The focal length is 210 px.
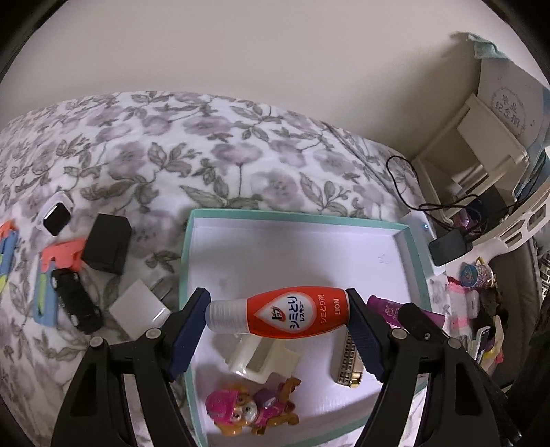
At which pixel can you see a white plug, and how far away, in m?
(141, 308), 0.138 m

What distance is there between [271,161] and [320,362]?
255 millimetres

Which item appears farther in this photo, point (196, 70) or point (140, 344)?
point (196, 70)

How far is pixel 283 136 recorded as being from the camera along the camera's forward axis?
31.3 cm

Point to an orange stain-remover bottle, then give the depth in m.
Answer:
[282,315], 0.098 m

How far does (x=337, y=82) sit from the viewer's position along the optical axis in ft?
1.061

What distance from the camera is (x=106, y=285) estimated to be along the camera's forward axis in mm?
153

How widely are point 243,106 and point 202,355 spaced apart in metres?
0.380

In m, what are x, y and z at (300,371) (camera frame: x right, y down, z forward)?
(0.025, 0.129, 0.171)

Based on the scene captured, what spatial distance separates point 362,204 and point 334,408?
27.2 cm

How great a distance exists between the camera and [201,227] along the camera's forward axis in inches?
8.13

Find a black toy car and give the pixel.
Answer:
(76, 303)

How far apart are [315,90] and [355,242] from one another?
0.309 m

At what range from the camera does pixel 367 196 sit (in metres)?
0.310

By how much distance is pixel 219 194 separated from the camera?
232 mm

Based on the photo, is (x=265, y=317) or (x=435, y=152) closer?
(x=265, y=317)

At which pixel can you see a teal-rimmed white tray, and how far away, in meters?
(275, 215), 0.211 meters

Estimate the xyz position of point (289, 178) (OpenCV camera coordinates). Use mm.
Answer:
(21, -76, 274)

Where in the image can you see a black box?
(107,244)

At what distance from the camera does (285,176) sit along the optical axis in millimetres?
273

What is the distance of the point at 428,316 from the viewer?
12.0cm

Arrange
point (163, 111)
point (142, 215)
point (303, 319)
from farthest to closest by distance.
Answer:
point (163, 111), point (142, 215), point (303, 319)
